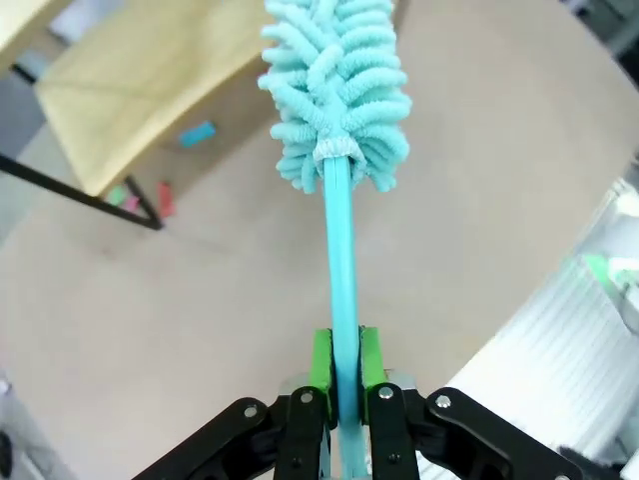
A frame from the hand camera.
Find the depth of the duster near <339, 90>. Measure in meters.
0.118
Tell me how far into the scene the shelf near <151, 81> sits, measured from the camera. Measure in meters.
0.292
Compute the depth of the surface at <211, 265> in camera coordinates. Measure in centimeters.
43.4
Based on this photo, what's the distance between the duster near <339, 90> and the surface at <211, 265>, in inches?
14.0
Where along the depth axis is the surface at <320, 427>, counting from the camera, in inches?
3.5
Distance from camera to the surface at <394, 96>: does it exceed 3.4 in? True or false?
true
